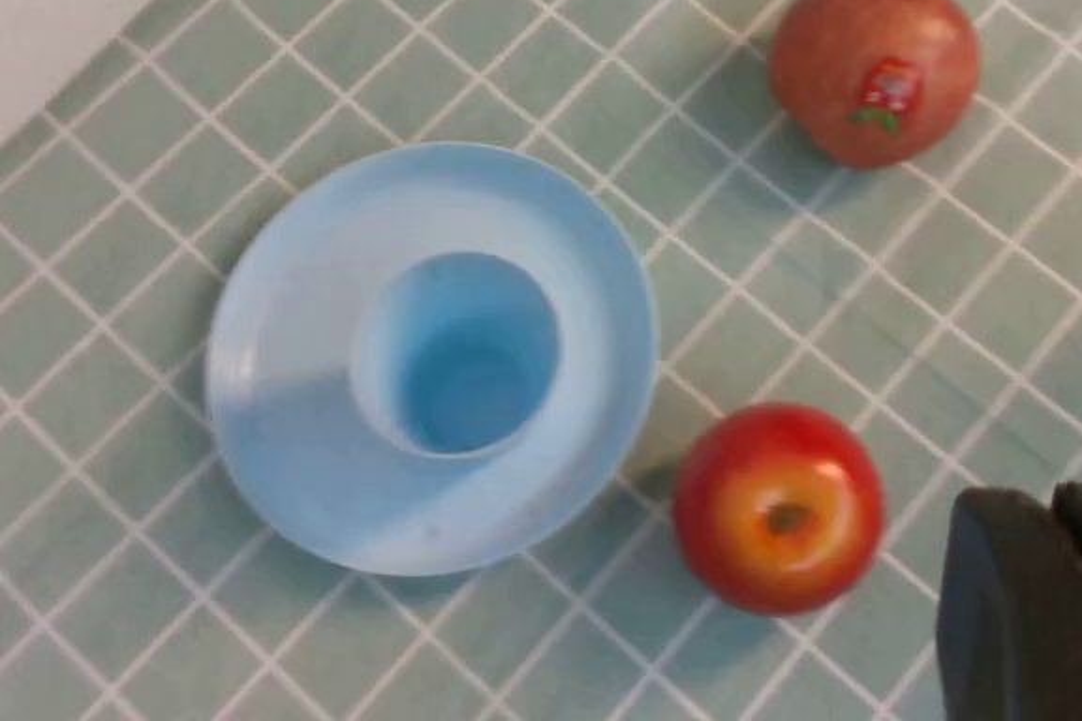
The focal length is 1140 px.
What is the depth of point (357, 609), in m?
0.462
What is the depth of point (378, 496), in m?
0.474
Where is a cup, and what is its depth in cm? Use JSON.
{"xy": [457, 357], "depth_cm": 47.3}
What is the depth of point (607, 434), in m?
0.476
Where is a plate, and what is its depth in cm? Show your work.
Position in the image: (284, 440)
Opposite edges: (207, 394), (655, 325)
Apparent size = √((655 - 207)² + (394 - 325)²) = 453 px
Physical size ≈ 19.2 cm
Depth = focal length × physical size / apparent size = 1140 × 19.2 / 453 = 48.3 cm
